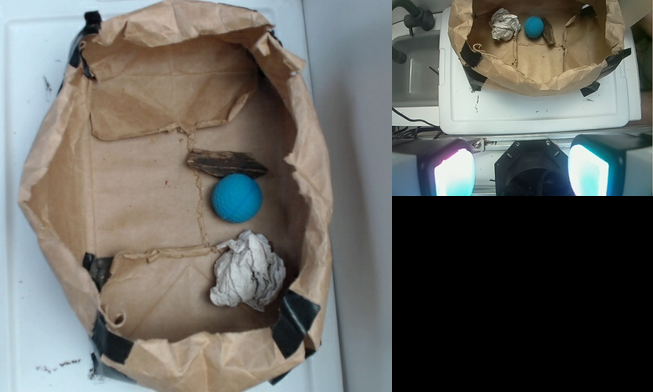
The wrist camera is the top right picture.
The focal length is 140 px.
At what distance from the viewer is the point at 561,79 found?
7.26 inches

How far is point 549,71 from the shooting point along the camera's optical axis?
0.953 ft

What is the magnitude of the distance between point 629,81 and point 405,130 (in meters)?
0.542

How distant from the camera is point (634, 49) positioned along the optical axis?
11.52 inches

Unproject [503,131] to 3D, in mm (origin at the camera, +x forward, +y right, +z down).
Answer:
(288, -26, 67)

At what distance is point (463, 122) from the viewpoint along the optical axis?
292 millimetres

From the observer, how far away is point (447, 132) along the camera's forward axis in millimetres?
291

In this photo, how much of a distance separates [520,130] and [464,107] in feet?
0.431

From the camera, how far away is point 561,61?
29.1cm

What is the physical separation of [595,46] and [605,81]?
0.266ft

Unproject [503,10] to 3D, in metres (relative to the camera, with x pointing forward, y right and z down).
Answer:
(0.259, -0.025, -0.178)

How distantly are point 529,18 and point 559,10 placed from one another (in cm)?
8.0

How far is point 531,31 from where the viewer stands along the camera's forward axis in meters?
0.266

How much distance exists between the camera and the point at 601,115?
0.285m

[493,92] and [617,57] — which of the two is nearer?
[617,57]

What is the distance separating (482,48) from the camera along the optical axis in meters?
0.296

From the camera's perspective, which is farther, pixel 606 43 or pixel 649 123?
pixel 649 123

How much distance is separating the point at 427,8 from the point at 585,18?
37.4 centimetres

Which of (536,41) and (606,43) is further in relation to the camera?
(536,41)

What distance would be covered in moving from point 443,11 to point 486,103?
256 mm

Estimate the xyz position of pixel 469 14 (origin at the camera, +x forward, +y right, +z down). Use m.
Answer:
(0.186, -0.067, -0.124)
